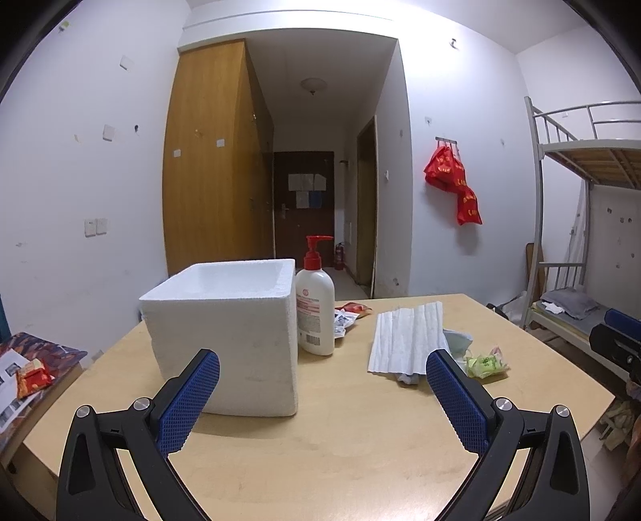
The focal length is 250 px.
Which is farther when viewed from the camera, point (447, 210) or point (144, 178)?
point (447, 210)

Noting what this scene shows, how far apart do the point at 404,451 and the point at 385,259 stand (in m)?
2.128

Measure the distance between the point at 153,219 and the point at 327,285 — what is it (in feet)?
5.463

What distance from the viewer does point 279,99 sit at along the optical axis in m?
2.617

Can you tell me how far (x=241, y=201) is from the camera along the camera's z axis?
1860mm

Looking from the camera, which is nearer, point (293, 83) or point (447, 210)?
point (447, 210)

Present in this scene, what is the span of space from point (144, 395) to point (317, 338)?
301 mm

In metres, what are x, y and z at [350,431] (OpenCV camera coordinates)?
(0.034, 0.177, 0.248)

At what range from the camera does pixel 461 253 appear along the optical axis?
5.680 feet

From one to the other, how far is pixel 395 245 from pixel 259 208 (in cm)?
161.1

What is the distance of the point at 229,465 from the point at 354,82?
3169mm

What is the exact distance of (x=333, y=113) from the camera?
10.370 feet

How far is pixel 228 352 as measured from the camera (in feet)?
0.780

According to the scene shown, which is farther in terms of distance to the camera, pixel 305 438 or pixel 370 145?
pixel 370 145

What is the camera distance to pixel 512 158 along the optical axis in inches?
61.00

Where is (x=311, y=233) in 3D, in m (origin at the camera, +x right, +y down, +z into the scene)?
(-0.187, -0.797, 4.231)

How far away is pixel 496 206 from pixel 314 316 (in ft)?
6.801

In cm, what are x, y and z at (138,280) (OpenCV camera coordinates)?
(-117.6, 0.8, 126.0)

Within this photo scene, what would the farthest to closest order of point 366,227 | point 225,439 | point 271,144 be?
point 271,144 > point 366,227 > point 225,439

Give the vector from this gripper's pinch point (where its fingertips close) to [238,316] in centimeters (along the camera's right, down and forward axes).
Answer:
(-8.1, 0.1, 9.7)

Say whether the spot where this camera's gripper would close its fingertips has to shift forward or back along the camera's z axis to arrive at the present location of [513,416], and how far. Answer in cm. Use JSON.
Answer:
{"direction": "back", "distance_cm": 7.8}

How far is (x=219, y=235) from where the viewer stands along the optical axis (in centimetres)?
165.2

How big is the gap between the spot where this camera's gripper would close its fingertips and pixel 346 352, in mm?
310

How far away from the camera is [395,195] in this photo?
1911 millimetres

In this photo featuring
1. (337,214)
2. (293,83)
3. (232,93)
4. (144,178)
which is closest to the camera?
(144,178)

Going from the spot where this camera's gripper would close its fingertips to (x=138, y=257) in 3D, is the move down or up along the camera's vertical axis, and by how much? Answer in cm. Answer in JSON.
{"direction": "up", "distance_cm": 17.4}

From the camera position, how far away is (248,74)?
5.170 feet
